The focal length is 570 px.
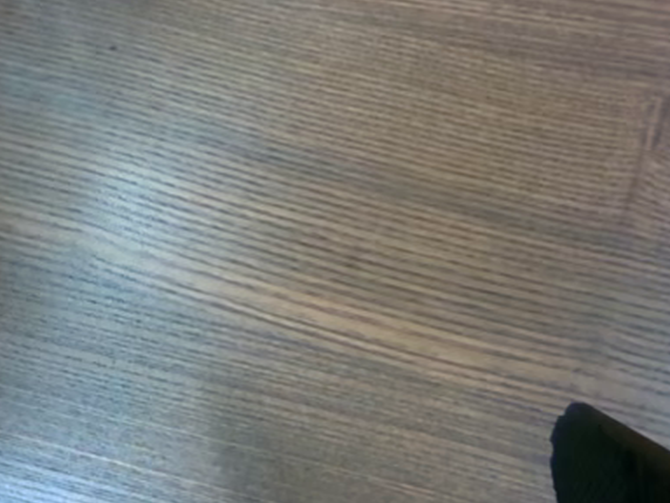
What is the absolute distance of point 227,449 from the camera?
176mm

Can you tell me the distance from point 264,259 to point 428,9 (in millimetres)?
95

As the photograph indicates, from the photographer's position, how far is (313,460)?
0.176 meters

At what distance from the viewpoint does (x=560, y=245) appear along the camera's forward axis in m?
0.181

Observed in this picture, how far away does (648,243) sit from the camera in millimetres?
182

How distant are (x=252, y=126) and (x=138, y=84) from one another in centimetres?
4.0

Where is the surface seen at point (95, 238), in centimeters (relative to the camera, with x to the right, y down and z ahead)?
(-7.8, -0.4, 17.6)

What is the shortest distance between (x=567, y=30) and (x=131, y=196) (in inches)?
5.78

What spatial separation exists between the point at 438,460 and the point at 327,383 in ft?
0.133

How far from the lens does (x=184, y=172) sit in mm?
178

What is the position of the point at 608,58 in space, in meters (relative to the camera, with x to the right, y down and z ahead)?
(0.083, -0.059, 0.183)

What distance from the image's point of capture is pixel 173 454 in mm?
175

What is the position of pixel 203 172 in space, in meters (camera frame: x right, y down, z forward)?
(-0.043, -0.026, 0.178)

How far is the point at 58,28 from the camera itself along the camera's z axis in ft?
0.586

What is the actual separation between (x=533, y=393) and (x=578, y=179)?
2.62 inches

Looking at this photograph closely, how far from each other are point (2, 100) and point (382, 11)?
0.425ft

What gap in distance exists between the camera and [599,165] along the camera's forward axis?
182 mm

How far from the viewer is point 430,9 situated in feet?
0.599
